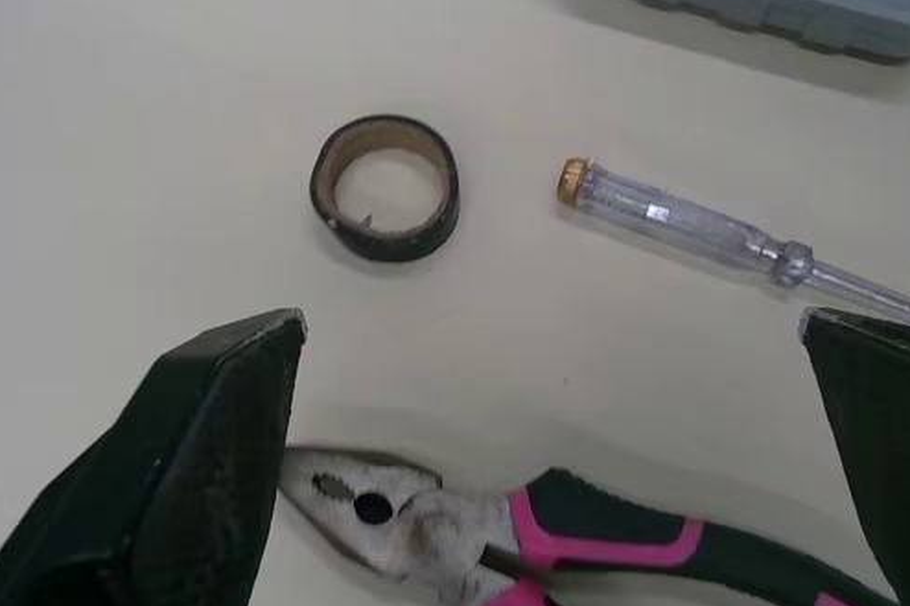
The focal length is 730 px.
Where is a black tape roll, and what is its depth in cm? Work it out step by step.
Pixel: (376, 131)
Endpoints: (310, 188), (457, 188)
Size in the image = 457 − 310 = 147 px
Physical size ≈ 4.0 cm
Depth = focal length × physical size / size in the image = 730 × 4.0 / 147 = 19.9 cm
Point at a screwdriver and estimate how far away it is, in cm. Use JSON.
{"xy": [660, 214], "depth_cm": 20.1}
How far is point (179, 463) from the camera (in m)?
0.063
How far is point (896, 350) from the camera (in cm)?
7.9
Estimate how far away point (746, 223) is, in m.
0.198
